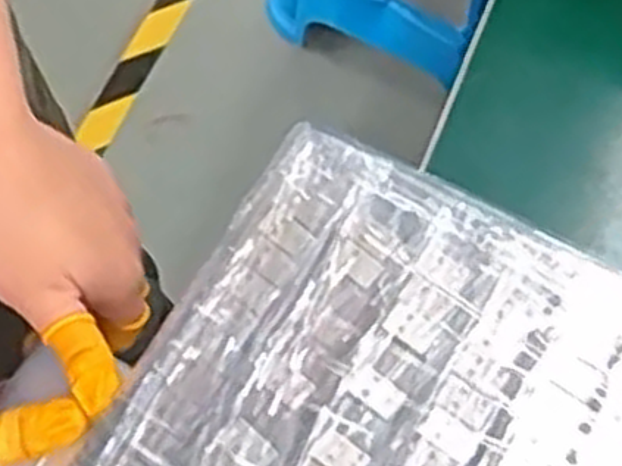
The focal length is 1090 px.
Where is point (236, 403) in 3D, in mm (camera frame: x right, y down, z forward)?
(-25, 57, 365)

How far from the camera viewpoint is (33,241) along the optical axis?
1.344ft

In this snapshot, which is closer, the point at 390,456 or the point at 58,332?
the point at 390,456

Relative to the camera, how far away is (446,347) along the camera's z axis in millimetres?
372

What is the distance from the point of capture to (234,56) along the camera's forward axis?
4.655 feet

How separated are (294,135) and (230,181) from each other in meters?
0.944

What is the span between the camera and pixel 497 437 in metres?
0.361

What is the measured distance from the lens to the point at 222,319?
0.377 metres

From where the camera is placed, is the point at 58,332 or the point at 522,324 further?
the point at 58,332

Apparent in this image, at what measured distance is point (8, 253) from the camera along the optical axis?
41.0 centimetres

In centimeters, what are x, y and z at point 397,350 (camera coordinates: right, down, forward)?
(3.0, 4.0, 37.1)

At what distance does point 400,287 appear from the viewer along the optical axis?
0.382 meters

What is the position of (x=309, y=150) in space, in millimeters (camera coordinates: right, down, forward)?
(0, -31, 407)

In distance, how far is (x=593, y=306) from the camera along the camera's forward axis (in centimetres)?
37.7

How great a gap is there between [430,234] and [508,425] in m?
0.074

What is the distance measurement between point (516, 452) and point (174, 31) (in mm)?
1156

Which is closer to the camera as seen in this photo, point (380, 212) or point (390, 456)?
point (390, 456)

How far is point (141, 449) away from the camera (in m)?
0.357

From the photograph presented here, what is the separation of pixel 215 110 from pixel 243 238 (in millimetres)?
1011

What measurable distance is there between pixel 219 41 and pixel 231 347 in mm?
1098

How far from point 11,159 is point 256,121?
0.977 meters
